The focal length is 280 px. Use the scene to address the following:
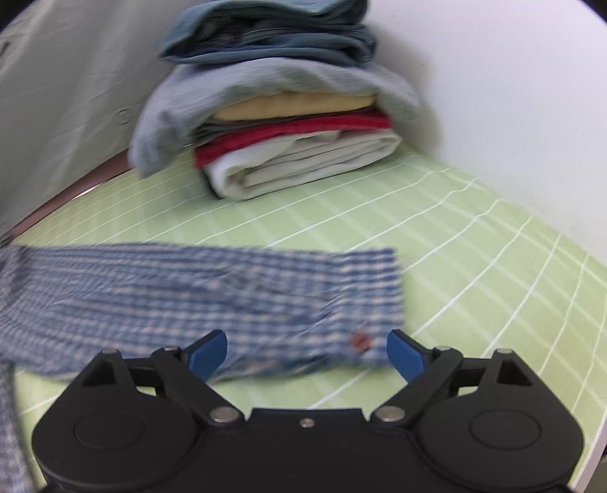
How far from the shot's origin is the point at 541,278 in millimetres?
205

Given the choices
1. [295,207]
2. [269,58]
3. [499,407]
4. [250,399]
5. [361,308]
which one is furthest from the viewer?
[295,207]

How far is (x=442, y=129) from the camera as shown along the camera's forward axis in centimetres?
32.8

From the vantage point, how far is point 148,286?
204 millimetres

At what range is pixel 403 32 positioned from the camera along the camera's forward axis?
0.944ft

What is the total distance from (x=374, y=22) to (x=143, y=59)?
14.13 inches

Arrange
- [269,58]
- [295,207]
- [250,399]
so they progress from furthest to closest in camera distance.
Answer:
1. [295,207]
2. [269,58]
3. [250,399]

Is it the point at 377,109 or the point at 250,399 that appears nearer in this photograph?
the point at 250,399

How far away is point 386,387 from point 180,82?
31.3 cm

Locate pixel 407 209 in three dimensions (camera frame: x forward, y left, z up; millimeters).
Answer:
(278, -98, 52)

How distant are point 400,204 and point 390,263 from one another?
10.6 centimetres

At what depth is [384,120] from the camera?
30.5 cm

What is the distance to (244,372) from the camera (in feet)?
0.527

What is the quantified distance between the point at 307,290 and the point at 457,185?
24.4cm

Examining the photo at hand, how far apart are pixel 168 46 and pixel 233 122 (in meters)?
0.110

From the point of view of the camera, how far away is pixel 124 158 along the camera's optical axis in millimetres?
405

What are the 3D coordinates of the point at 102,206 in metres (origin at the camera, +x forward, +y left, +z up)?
(0.335, 0.310, 0.081)

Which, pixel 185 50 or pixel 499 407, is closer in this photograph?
pixel 499 407

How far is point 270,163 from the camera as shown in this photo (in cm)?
29.2

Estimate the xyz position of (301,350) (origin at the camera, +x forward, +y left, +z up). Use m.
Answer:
(0.165, 0.006, -0.054)

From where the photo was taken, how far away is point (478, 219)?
0.267 metres

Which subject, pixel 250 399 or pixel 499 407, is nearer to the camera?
pixel 499 407

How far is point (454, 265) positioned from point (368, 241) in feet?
0.261
